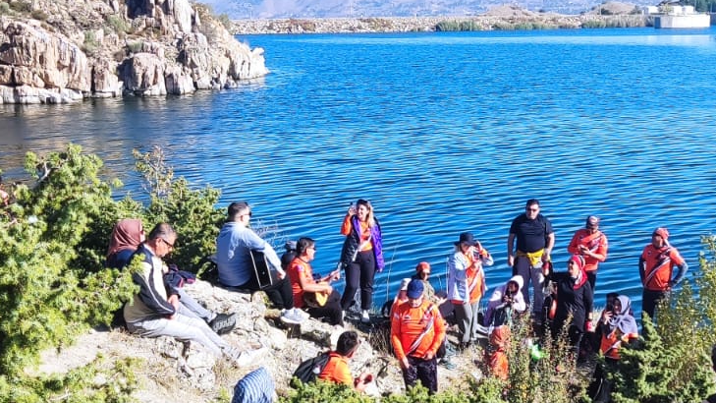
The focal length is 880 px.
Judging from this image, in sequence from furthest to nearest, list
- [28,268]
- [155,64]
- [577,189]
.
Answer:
[155,64] > [577,189] > [28,268]

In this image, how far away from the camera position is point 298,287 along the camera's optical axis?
43.5 feet

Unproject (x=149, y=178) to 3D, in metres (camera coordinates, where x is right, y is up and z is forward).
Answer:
(-4.17, 0.44, 18.19)

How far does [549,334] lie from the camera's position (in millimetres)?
12057

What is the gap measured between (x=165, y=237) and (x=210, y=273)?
3541 millimetres

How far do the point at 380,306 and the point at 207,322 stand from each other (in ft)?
18.1

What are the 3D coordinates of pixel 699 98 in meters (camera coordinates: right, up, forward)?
(18.92, 5.67, 47.40)

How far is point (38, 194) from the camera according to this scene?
25.2ft

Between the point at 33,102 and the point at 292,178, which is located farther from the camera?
the point at 33,102

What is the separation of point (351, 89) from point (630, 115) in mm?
22658

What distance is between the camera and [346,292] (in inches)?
552

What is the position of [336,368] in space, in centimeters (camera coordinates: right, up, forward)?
(-21, -170, 887)

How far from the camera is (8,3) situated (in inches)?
2546

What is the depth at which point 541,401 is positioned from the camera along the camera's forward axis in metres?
10.4

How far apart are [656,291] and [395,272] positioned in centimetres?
809

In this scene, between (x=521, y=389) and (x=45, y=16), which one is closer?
(x=521, y=389)

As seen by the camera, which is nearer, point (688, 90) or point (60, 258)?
point (60, 258)

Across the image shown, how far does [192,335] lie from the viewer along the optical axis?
1098 centimetres

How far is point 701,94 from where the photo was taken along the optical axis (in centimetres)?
4924

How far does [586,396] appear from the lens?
33.7 feet

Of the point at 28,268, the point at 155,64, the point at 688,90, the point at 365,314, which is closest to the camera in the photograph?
the point at 28,268

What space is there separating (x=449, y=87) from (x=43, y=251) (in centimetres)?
5467

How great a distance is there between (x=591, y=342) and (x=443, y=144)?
2447 centimetres
